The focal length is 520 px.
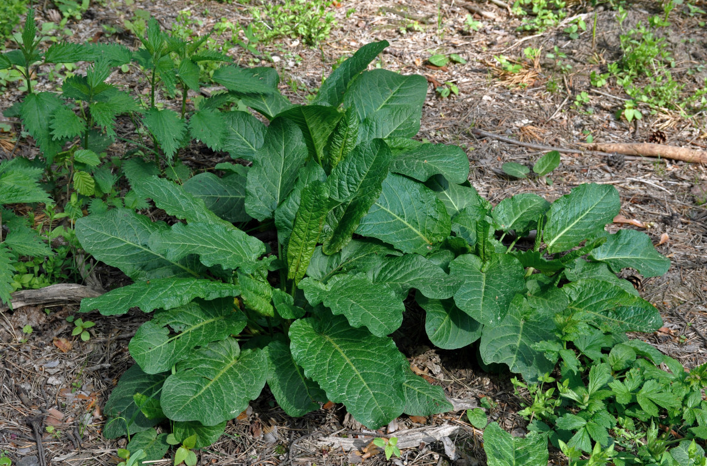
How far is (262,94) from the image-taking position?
334 centimetres

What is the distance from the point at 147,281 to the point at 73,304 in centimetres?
60

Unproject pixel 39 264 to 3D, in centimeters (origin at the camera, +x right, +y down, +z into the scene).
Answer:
(-181, 18, 301)

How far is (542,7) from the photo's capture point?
204 inches

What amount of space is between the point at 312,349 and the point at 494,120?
268 cm

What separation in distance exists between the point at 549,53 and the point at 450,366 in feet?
10.9

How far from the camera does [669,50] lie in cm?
470

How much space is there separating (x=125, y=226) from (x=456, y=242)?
1.77 m

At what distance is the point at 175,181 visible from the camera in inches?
132

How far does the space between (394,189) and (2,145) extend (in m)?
2.66

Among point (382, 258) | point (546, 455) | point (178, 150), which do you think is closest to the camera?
point (546, 455)

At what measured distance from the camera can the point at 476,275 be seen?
267 centimetres

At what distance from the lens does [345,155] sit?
2.94m

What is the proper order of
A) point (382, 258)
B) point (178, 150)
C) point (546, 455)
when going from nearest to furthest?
point (546, 455)
point (382, 258)
point (178, 150)

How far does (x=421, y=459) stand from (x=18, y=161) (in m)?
2.74

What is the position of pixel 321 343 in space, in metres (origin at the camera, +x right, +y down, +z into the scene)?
(-0.15, 0.51, 2.43)

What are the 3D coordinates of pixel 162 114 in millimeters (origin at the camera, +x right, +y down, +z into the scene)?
(-1067, -662, 2910)

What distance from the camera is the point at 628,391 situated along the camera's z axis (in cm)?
244

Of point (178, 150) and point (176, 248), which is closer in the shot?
point (176, 248)

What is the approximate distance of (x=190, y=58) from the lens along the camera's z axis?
3047 mm

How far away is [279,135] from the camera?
2973 mm

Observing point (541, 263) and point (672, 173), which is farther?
point (672, 173)
